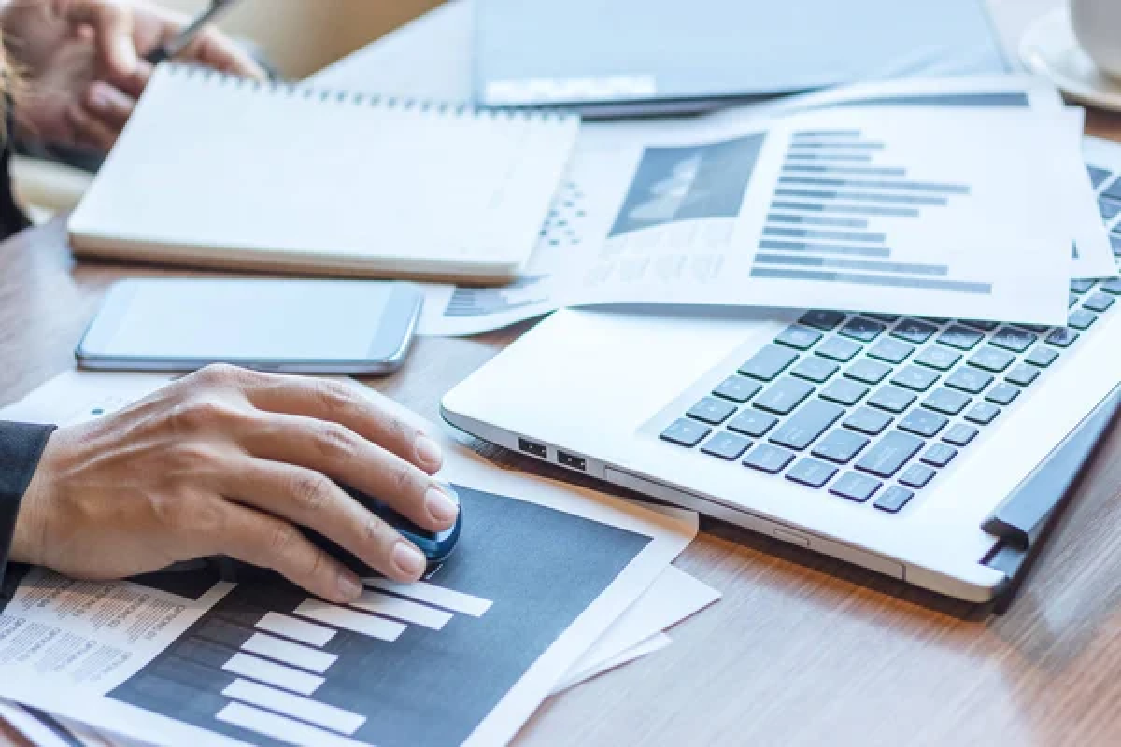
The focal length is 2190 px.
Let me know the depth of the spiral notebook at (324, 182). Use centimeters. 97.4 cm
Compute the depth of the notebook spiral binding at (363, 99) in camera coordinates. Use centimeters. 104.0 cm
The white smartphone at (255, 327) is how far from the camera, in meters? 0.895 m
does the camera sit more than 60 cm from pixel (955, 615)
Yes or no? Yes
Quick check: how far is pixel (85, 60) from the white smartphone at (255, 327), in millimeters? 306 mm
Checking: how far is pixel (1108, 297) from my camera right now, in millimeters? 865 mm
